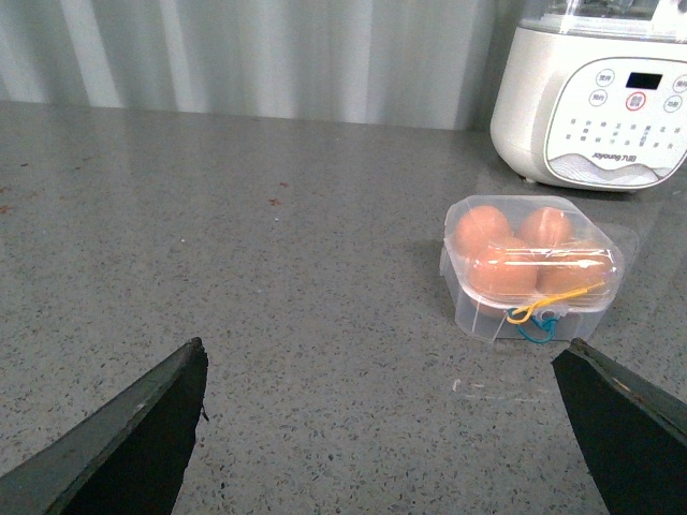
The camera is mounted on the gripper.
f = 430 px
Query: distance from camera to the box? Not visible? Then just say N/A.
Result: About 25.8 centimeters
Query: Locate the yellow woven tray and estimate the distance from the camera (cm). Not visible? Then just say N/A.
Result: N/A
